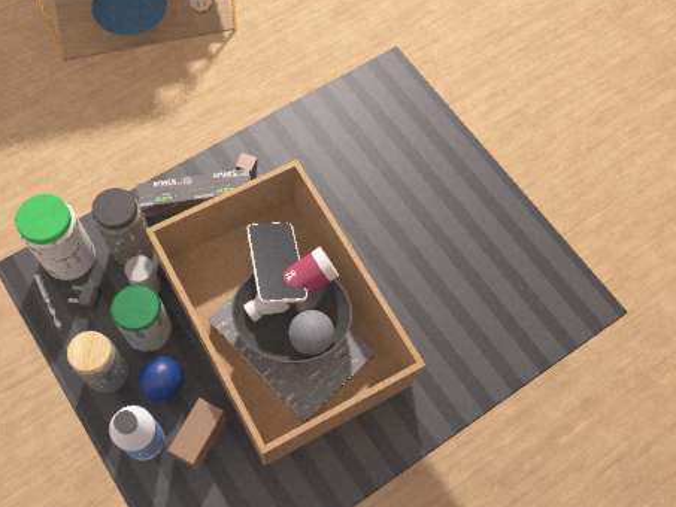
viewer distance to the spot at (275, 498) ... 105.1 centimeters.
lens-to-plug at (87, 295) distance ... 114.0 centimeters.
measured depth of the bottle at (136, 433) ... 95.6 centimeters.
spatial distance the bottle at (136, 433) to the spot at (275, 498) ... 23.5 centimeters.
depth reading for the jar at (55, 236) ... 103.8 centimeters.
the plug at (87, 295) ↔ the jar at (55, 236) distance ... 13.8 centimeters.
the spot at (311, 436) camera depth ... 104.9 centimeters.
